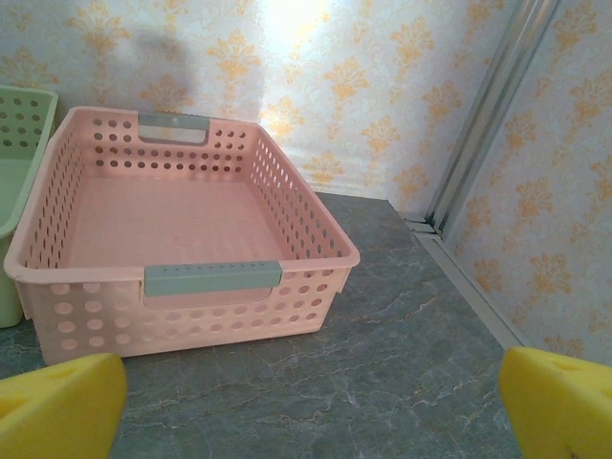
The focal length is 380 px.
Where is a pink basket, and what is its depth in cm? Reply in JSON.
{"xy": [128, 212], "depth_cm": 38.6}
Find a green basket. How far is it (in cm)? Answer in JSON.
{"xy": [26, 109], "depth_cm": 40.4}
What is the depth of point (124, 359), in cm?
24.8
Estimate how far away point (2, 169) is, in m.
0.399
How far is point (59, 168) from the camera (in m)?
0.307
